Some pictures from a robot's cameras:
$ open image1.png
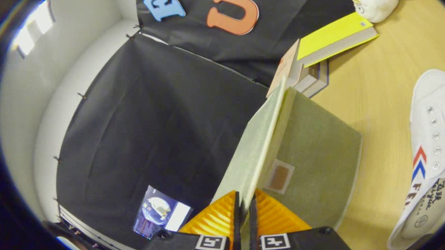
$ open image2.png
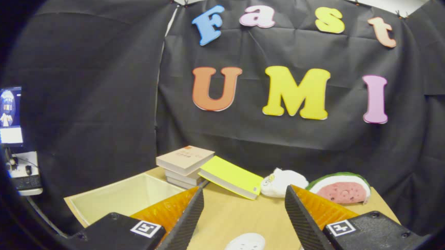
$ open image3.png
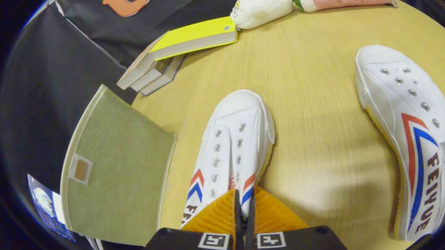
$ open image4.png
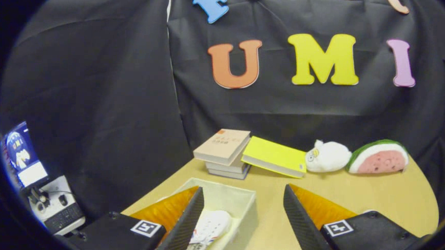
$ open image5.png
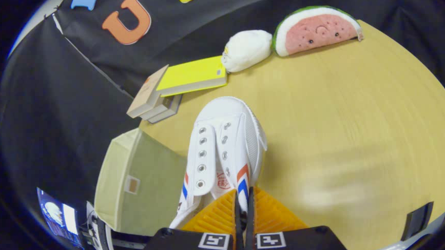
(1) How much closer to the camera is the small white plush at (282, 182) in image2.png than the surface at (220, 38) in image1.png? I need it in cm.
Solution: 33.2 centimetres
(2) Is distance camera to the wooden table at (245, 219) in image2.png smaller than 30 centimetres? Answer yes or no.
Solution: no
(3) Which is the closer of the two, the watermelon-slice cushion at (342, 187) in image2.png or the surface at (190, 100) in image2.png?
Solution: the watermelon-slice cushion at (342, 187) in image2.png
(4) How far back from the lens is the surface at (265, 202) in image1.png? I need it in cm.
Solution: 11.3 centimetres
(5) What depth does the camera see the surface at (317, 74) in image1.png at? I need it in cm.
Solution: 42.4 centimetres
